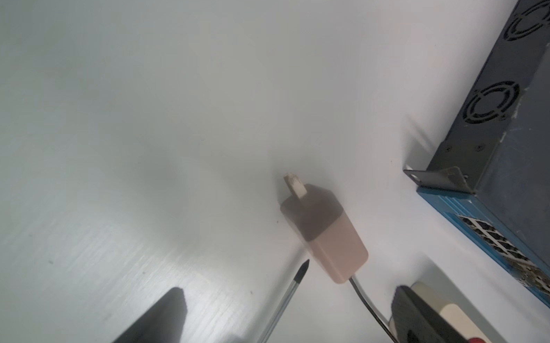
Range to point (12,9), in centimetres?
12.5 centimetres
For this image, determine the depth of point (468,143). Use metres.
0.161 metres
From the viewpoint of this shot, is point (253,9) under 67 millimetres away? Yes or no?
no
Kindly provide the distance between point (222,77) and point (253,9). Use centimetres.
4.8 centimetres
